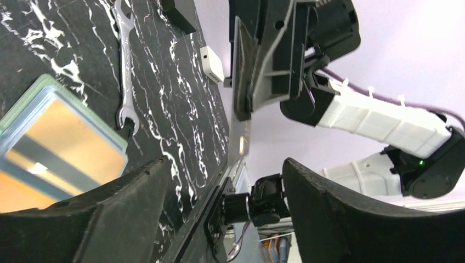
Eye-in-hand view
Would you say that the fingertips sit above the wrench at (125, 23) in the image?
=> no
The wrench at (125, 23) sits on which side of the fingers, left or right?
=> left
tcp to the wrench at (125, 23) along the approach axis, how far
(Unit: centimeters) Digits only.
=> 23.1
